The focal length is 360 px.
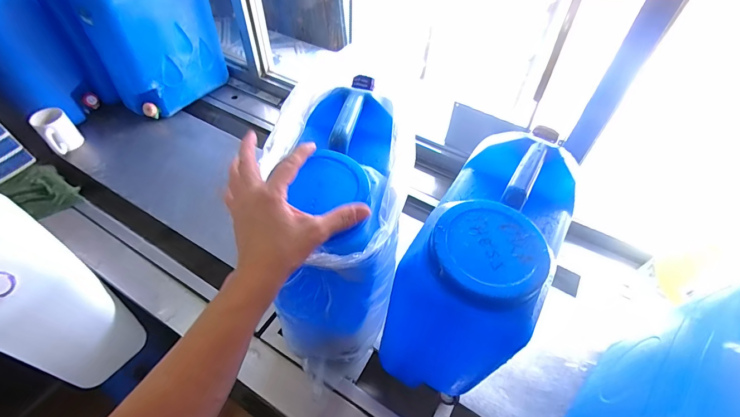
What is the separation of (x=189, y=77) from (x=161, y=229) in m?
0.522

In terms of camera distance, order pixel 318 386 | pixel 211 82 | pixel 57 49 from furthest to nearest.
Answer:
pixel 211 82 > pixel 57 49 > pixel 318 386

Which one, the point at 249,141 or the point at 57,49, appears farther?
the point at 57,49

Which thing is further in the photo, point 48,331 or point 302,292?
point 48,331

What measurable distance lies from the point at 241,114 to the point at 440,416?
1078mm

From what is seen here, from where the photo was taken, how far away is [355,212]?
353mm

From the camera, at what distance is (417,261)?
404 mm

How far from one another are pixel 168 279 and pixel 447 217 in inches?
27.69

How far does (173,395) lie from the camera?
28.3 cm

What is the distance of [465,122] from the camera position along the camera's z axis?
967 millimetres

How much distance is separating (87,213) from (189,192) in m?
0.258

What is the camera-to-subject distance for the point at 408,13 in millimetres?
1354

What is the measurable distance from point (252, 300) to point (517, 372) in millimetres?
594

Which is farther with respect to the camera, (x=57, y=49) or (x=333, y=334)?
(x=57, y=49)

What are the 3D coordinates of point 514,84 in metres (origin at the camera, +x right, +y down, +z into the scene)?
(0.516, -0.444, 1.306)

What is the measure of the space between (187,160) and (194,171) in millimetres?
54

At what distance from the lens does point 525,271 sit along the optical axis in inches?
14.04

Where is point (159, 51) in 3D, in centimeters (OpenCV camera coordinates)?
(-59.8, -44.7, 103.7)

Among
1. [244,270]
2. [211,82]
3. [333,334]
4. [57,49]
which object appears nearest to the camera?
[244,270]

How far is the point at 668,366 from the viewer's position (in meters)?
0.454

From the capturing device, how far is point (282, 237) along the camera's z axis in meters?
0.322

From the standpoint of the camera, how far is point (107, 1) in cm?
91.0

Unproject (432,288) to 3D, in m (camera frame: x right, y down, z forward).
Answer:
(0.066, 0.084, 0.385)
